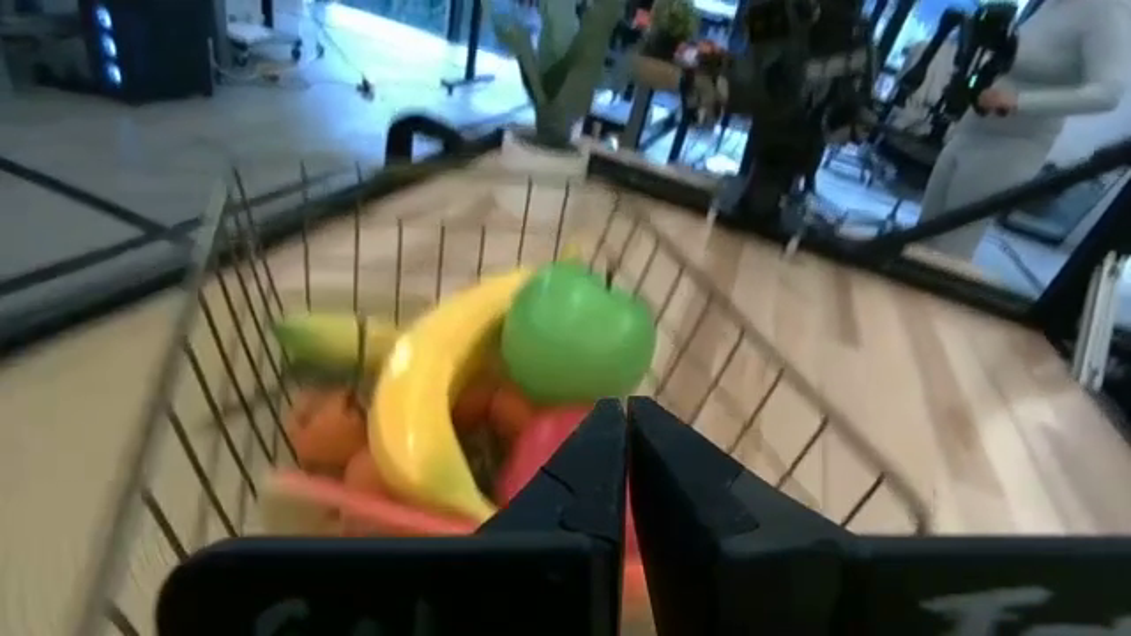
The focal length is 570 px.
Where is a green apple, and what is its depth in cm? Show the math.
Location: (578, 333)
Endpoints: (511, 303), (641, 379)
Apparent span = sqrt((641 - 511)^2 + (379 - 303)^2) = 151 px
True span: about 7.5 cm
Depth = focal length * true span / apparent span = 570 * 7.5 / 151 = 28.3 cm
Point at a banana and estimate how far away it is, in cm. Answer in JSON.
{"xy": [433, 405], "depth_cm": 24.7}
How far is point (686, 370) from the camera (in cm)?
43.4
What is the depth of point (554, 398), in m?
0.282
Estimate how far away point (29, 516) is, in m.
0.237
